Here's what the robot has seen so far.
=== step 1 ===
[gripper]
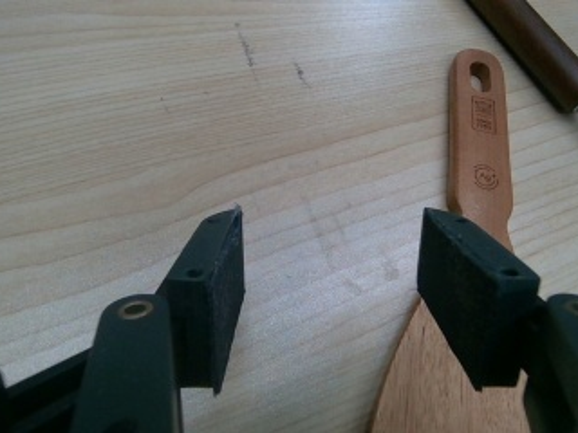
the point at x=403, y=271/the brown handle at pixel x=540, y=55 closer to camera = The point at x=403, y=271.
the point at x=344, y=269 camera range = 14.5 centimeters.
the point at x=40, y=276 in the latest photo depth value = 13.4 centimeters.
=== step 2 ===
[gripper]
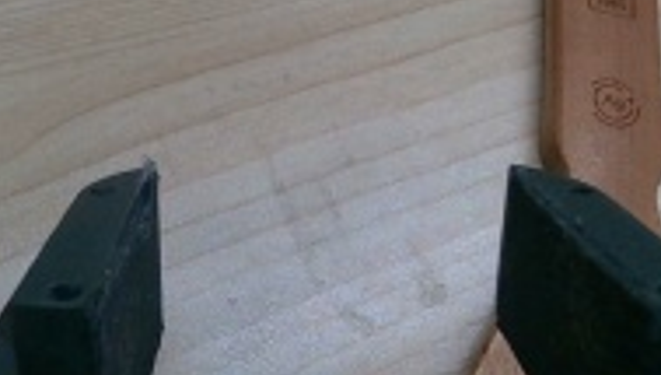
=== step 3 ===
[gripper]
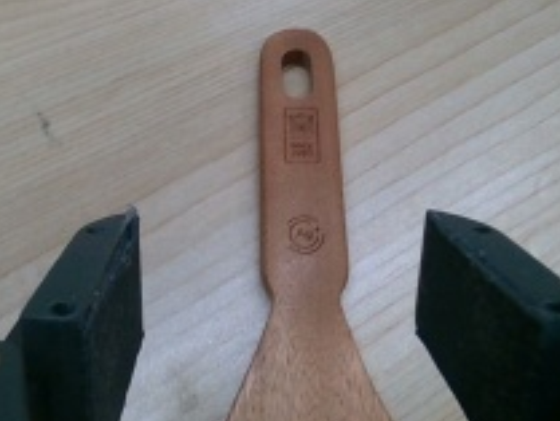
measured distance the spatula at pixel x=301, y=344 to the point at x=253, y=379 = 1.6 centimeters.
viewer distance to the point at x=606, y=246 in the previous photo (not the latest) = 8.3 centimeters.
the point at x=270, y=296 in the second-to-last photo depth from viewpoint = 14.2 centimeters.
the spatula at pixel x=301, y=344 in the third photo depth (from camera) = 15.8 centimeters.
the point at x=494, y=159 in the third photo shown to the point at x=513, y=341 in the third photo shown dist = 13.0 centimeters.
